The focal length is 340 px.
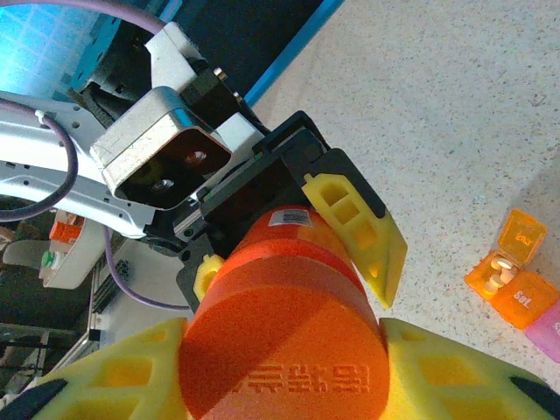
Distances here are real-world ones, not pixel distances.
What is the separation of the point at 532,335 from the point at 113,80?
0.325 meters

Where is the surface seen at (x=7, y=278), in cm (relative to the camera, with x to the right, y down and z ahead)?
(-173.2, 41.2, 214.4)

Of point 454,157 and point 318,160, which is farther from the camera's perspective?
point 454,157

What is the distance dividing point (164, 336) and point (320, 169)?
3.99 inches

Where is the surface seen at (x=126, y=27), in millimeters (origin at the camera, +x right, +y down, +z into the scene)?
(-84, -100, 183)

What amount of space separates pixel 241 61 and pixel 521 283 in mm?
637

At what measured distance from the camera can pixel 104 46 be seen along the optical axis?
183mm

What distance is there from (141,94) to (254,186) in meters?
0.091

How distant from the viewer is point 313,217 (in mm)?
149

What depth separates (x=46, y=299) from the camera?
234.9 cm

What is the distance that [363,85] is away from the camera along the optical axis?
0.492 metres

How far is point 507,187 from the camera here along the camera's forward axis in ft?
1.025

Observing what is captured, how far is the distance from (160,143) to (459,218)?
1.003ft

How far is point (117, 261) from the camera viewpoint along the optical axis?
35.71 inches

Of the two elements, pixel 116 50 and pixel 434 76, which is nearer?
pixel 116 50

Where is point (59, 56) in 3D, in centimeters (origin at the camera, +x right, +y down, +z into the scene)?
(-39.5, -28.1, 60.5)

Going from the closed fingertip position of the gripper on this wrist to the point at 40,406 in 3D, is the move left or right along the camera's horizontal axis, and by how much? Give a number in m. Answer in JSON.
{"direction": "left", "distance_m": 0.042}

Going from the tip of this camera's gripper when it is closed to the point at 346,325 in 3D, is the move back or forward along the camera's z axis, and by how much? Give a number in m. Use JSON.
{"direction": "back", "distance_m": 0.018}

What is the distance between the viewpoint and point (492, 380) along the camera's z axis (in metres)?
0.067

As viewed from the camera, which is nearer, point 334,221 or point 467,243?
point 334,221

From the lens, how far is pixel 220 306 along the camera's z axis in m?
0.076

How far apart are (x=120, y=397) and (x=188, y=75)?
0.371ft

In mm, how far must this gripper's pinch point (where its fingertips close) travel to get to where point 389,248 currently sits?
70

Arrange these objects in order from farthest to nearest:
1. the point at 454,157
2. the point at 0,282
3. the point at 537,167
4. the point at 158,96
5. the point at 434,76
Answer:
the point at 0,282, the point at 434,76, the point at 454,157, the point at 537,167, the point at 158,96

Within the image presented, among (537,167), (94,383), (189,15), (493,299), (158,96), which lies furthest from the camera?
(189,15)

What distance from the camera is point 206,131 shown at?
0.127 m

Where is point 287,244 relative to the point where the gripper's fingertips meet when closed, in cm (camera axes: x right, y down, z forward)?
(0.0, -2.5, 0.8)
